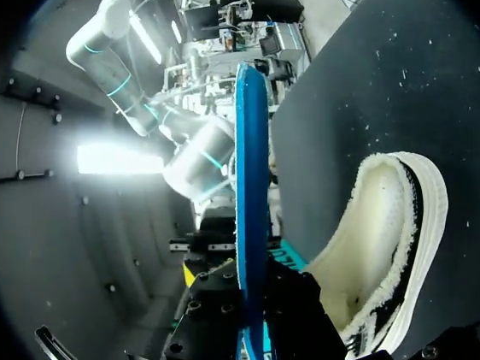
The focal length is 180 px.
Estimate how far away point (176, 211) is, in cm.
477.6
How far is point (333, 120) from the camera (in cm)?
22.3
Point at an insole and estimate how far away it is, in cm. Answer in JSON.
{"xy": [249, 180], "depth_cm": 6.8}
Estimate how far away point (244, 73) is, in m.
0.059
